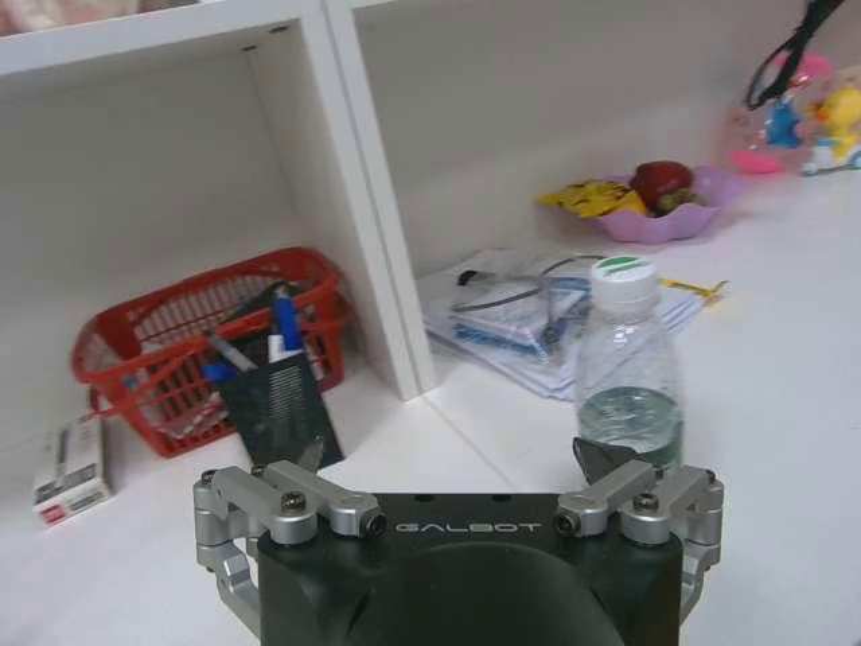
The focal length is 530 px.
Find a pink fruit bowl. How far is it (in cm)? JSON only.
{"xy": [716, 185], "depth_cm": 74.0}
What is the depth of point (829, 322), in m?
0.486
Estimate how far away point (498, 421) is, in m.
0.456
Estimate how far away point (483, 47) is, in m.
0.675
